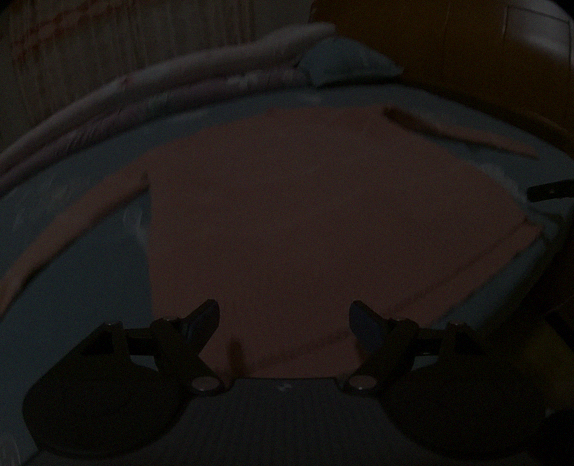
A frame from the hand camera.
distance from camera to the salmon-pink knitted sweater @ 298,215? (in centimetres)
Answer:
27.2
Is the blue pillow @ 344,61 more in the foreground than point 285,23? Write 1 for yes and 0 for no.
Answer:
1
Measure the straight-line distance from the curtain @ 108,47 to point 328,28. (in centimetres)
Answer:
195.4
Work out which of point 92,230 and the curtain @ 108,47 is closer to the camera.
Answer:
point 92,230
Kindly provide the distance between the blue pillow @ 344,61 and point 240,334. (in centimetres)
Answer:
105.2
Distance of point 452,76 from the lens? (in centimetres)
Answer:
69.9
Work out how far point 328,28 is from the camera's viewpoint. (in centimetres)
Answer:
87.1
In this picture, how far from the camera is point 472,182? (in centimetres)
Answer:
30.2
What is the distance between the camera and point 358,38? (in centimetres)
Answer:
105.0
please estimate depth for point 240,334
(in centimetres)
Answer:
17.7
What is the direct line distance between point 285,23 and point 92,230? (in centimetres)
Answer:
262.8
